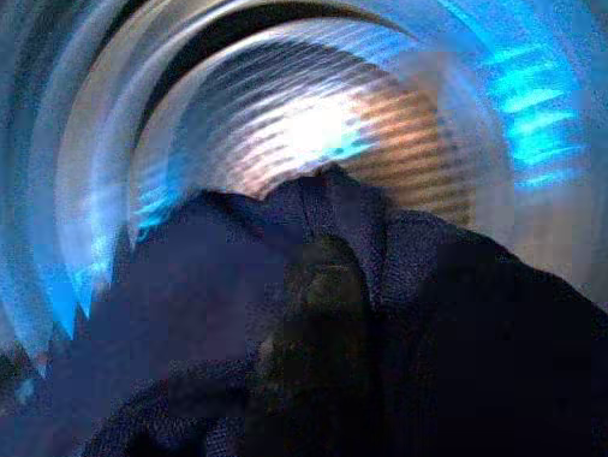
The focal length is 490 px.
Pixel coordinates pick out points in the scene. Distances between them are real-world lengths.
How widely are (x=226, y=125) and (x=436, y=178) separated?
18.4 centimetres

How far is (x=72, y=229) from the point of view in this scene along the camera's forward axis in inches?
15.43

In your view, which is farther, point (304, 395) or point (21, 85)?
point (21, 85)

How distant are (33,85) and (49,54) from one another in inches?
1.12

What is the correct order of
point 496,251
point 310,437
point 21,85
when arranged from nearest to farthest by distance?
point 310,437, point 496,251, point 21,85

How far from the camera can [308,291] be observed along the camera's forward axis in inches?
3.01

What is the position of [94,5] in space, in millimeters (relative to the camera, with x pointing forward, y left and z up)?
(350, 153, 163)

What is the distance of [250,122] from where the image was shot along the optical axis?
420 mm

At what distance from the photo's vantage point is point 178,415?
71 millimetres

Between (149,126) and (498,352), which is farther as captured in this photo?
(149,126)

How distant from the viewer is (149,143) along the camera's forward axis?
417 mm

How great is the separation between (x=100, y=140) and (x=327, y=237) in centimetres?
36.3

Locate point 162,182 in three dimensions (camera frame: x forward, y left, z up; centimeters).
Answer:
(41.7, 12.2, 4.0)

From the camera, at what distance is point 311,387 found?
0.064 m

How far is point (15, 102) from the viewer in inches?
14.40

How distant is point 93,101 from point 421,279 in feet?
1.245

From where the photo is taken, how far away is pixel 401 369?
7.0 cm

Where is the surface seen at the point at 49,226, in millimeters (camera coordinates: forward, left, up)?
(388, 208, 1)

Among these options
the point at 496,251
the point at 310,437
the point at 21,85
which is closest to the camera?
the point at 310,437

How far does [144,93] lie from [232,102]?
0.242 feet

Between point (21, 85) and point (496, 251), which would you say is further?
point (21, 85)

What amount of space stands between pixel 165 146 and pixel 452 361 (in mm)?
390

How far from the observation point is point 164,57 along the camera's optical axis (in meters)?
0.397
